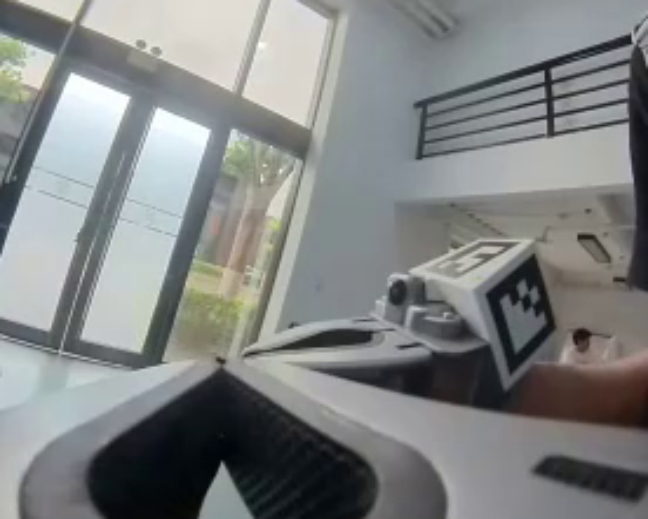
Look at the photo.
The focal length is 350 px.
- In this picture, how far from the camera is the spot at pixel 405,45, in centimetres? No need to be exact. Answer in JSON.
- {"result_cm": 415}
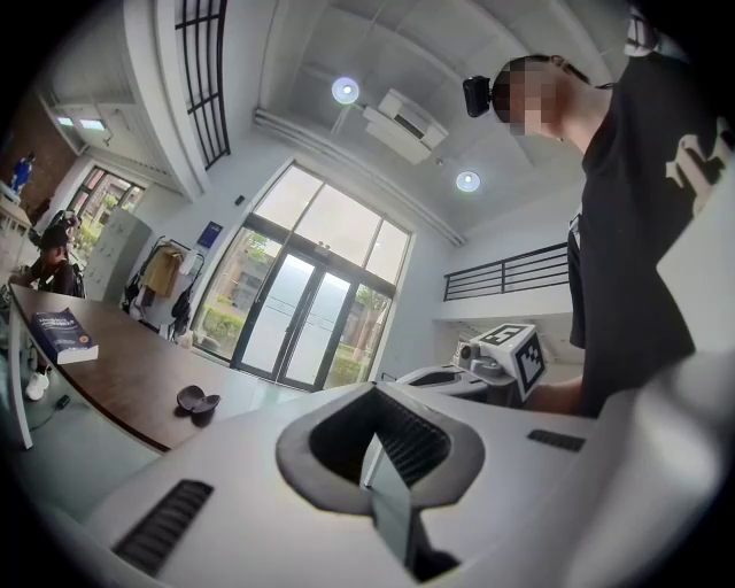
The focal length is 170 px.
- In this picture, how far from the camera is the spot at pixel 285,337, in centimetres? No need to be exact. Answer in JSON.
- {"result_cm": 293}
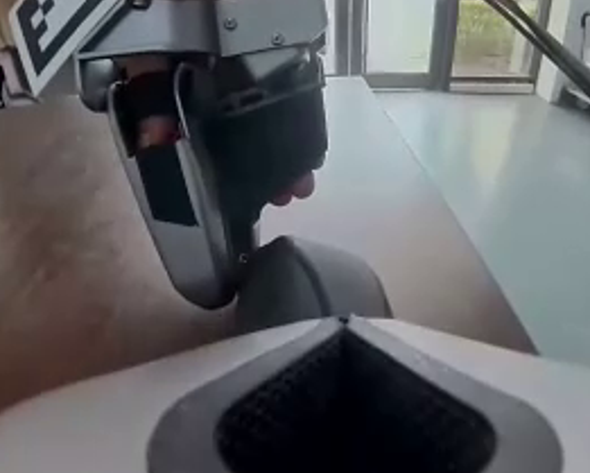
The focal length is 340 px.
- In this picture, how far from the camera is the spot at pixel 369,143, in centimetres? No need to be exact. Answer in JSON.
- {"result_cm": 35}
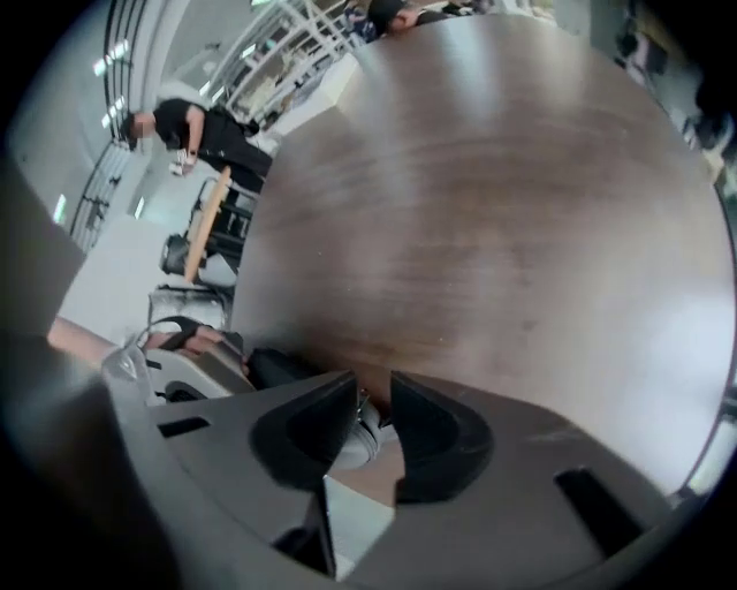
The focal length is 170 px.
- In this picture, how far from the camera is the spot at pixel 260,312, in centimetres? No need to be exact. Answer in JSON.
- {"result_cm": 24}
